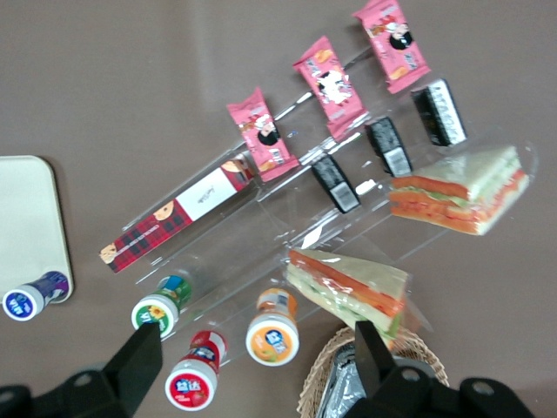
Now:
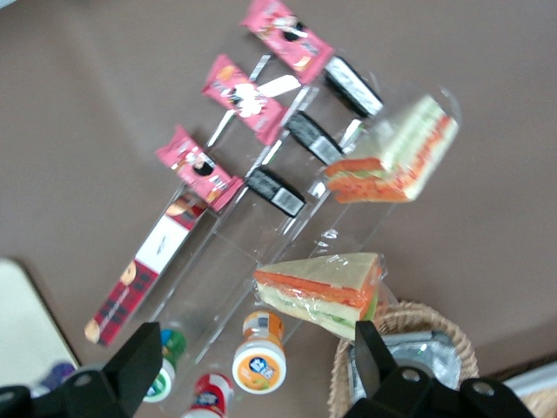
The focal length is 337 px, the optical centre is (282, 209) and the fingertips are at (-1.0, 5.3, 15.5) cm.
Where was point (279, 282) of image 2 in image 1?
[315, 268]
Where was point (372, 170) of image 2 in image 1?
[453, 196]
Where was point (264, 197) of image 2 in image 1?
[323, 184]
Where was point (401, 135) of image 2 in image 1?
[488, 173]
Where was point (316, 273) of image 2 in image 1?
[354, 271]
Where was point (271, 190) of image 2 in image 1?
[333, 180]
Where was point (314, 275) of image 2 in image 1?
[353, 273]
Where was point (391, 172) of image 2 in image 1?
[472, 204]
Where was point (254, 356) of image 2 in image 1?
[273, 328]
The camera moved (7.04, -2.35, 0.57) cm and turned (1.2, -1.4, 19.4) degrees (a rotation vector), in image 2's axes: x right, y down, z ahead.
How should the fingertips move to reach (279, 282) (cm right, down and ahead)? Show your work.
Match in image 1: (315, 268)
Lens distortion: small
With the camera's turn undone = (315, 268) rotated by (-1.2, 1.4, -19.4) degrees = (342, 260)
Disparity in x = 342 - 279 = 63 px
Pixels from centre = 342 - 282 = 60 px
Depth = (focal length × move right - pixels from centre × move ahead) / disparity = (337 × 7.04 - 60 × 0.57) / 63 = (2372.48 - 34.2) / 63 = 2338.28 / 63 = 37.1 cm
Right of the camera = (x - centre x) × depth / focal length = (279 - 282) × 37.1 / 337 = -0.3 cm
Down from the camera = (y - centre y) × depth / focal length = (282 - 209) × 37.1 / 337 = 8.0 cm
From the fingertips = (right, down, depth) - fingertips = (-0.3, 8.0, 37.1) - (-1.0, 5.3, 15.5) = (0.7, 2.7, 21.6) cm
Between the fingers? no
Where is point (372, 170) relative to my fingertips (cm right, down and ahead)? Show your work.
Match in image 1: (453, 196)
Lens distortion: small
With the camera's turn undone = (453, 196) rotated by (-1.2, 1.4, -19.4) degrees = (450, 145)
Disparity in x = 450 - 372 = 78 px
Pixels from centre = 450 - 282 = 168 px
Depth = (focal length × move right - pixels from centre × move ahead) / disparity = (337 × 7.04 - 168 × 0.57) / 78 = (2372.48 - 95.76) / 78 = 2276.72 / 78 = 29.2 cm
Right of the camera = (x - centre x) × depth / focal length = (372 - 282) × 29.2 / 337 = 7.8 cm
Down from the camera = (y - centre y) × depth / focal length = (170 - 209) × 29.2 / 337 = -3.4 cm
From the fingertips = (right, down, depth) - fingertips = (7.8, -3.4, 29.2) - (-1.0, 5.3, 15.5) = (8.8, -8.7, 13.7) cm
Between the fingers? no
